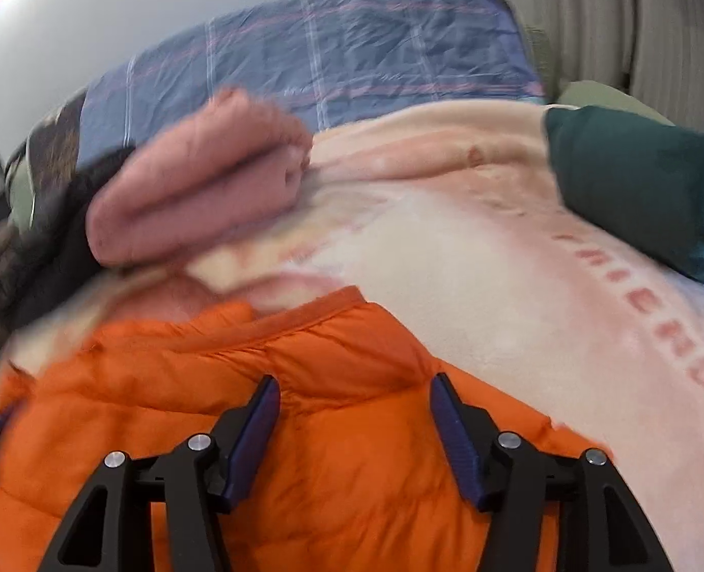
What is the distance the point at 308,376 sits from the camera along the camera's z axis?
11.6 centimetres

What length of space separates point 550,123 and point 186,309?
0.435 metres

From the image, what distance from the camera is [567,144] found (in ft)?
0.825

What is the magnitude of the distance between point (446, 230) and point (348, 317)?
141 mm

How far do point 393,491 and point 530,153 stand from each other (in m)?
0.510

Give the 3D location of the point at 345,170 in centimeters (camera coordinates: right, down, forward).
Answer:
(-0.9, -16.3, 41.7)

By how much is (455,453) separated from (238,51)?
3.391ft

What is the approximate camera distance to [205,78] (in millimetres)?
696

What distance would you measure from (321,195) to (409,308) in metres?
0.209

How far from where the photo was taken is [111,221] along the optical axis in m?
0.213

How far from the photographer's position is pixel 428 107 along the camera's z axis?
456 millimetres

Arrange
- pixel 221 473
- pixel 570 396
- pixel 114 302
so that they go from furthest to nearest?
pixel 114 302
pixel 570 396
pixel 221 473

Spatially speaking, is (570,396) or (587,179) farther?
(587,179)

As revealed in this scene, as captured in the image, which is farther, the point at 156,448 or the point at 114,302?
the point at 114,302

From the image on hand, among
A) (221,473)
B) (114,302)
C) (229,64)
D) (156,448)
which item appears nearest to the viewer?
(221,473)

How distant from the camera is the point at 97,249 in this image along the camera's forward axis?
0.214 m

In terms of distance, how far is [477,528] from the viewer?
64 mm

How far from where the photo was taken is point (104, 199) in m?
0.212

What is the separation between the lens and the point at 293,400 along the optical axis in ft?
0.379

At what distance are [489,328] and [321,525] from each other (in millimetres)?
124

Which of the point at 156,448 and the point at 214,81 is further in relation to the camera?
the point at 214,81

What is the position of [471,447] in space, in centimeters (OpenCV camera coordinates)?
(3.2, 4.3, 7.1)

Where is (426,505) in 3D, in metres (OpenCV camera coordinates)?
(0.023, 0.067, 0.076)
